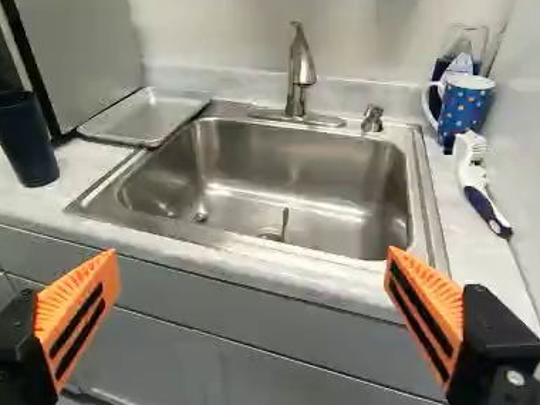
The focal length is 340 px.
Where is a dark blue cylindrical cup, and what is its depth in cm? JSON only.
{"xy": [20, 139], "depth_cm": 58.7}
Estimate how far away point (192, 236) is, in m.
0.539
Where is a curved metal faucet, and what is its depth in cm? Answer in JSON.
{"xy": [303, 77], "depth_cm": 81.0}
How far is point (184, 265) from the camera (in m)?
0.515
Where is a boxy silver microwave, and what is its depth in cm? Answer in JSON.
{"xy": [87, 44], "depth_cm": 79.1}
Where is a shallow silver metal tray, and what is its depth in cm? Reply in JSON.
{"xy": [144, 117], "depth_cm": 91.7}
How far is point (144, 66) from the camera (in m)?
1.036
